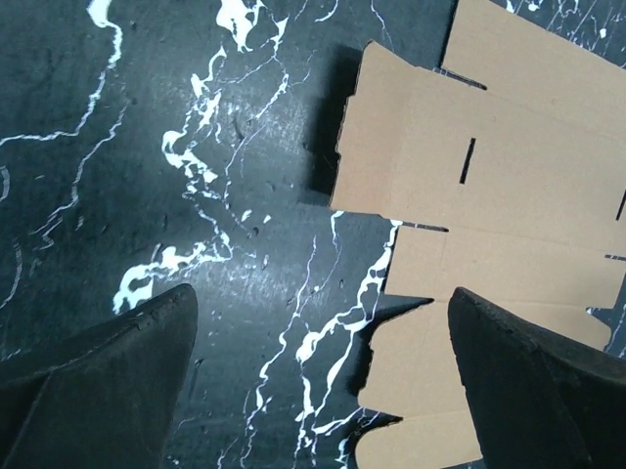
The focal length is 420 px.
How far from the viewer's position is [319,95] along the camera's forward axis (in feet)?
0.74

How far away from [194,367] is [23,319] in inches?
3.34

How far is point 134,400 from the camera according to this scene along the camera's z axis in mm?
100

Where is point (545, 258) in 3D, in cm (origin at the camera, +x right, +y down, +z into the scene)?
(18.2, 1.9, 32.2)

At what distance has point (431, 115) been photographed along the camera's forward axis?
253 millimetres

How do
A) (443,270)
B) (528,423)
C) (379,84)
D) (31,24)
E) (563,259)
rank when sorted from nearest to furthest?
1. (528,423)
2. (31,24)
3. (379,84)
4. (443,270)
5. (563,259)

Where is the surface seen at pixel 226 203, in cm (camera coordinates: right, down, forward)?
(-4.4, -1.6, 22.0)

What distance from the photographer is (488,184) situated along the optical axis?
282 mm

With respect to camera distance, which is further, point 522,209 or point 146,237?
point 522,209

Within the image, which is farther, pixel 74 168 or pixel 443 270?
pixel 443 270

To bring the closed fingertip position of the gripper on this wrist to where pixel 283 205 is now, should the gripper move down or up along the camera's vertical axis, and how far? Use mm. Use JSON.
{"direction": "up", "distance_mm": 35}

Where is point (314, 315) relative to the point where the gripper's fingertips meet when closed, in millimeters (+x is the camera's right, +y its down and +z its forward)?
(-2, 30, 107)

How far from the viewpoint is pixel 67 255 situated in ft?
0.65

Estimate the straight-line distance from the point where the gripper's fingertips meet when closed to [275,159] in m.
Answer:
0.10

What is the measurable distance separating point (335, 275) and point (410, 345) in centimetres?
8.2

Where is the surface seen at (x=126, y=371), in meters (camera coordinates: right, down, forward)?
(-0.042, 0.031, 0.096)

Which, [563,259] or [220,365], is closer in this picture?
[220,365]

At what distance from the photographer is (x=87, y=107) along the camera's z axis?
0.613 ft

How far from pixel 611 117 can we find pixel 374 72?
0.21m

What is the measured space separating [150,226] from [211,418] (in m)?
0.12

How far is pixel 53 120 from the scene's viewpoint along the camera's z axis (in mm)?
183

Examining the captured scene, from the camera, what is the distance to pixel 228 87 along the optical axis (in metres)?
0.21

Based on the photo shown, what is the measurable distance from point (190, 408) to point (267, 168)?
0.465 ft

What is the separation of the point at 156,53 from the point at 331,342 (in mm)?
185

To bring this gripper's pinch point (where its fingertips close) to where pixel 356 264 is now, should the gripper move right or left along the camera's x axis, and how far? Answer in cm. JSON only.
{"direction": "right", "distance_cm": 2.4}

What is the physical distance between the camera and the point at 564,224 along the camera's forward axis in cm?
32.2

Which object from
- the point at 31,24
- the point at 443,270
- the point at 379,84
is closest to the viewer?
the point at 31,24
